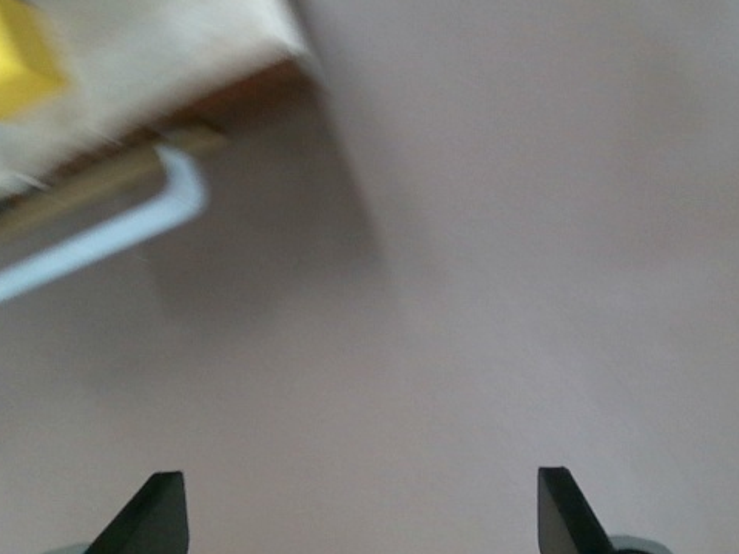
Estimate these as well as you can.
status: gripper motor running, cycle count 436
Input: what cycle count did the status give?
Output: 436 cycles
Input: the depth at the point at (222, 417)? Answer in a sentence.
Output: The depth of the point at (222, 417) is 46.5 centimeters.
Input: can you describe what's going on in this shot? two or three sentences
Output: it's a blurry view of a plain greyish surface, with two dark gripper fingers poking in at the bottom. in the upper left there's a pale-topped, brown-edged piece with something yellow on it and a light-coloured bar handle below. a soft shadow falls on the surface beside it.
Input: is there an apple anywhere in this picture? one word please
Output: no
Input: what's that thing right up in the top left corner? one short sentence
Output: it's a blurry yellow object that looks like a block.
